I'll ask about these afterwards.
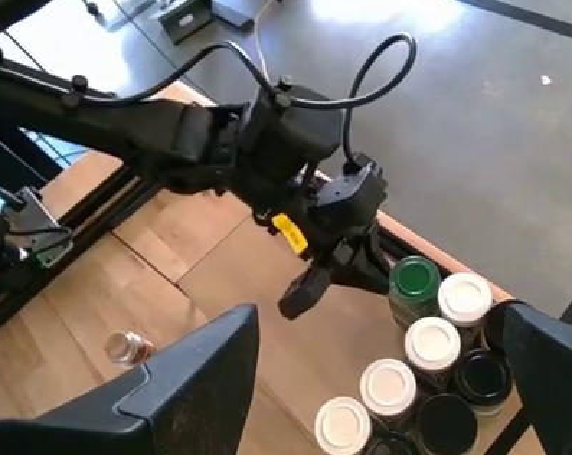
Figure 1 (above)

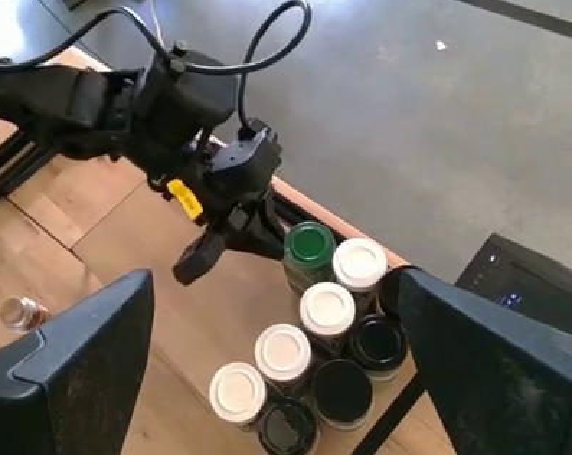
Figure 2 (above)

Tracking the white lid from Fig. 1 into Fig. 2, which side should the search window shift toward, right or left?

left

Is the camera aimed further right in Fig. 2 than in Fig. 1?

yes

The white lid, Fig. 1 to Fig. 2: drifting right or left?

left

